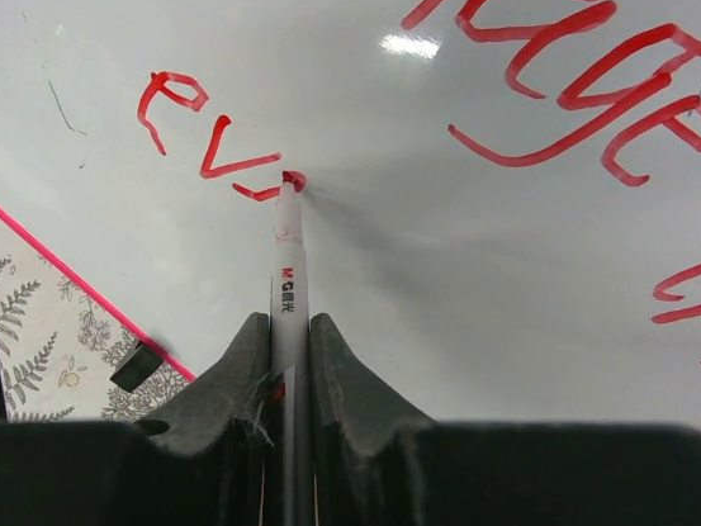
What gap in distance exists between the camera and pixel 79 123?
19.7 centimetres

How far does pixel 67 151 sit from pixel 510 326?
17.8 cm

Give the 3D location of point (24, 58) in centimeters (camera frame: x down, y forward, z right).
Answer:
(-7.5, 18.7, -11.9)

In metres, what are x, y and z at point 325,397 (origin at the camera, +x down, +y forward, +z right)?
(0.022, 0.090, -0.004)

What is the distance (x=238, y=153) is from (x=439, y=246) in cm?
7.3

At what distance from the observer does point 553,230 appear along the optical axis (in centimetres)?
16.3

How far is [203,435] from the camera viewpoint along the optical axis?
0.07 m

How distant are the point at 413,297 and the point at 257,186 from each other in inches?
2.61

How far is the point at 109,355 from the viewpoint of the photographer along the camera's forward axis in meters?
0.29

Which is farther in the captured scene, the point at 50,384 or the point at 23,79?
the point at 50,384

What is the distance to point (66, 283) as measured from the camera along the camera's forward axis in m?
0.28

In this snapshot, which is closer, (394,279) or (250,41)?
(250,41)

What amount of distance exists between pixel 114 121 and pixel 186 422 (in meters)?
0.15

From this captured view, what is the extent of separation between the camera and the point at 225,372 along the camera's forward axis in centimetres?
9.9

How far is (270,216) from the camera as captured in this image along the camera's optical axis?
194mm

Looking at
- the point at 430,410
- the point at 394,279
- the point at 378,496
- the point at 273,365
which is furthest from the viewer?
the point at 430,410

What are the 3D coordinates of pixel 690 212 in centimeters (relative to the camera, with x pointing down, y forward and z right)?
(-1.3, 14.9, 8.6)

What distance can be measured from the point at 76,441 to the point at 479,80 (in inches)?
5.40

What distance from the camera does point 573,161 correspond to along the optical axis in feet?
0.49

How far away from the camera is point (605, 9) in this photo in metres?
0.13

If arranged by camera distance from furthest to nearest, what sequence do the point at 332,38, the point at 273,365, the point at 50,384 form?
the point at 50,384 > the point at 332,38 > the point at 273,365

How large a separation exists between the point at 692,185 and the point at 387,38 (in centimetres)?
8.5

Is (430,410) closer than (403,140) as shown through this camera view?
No
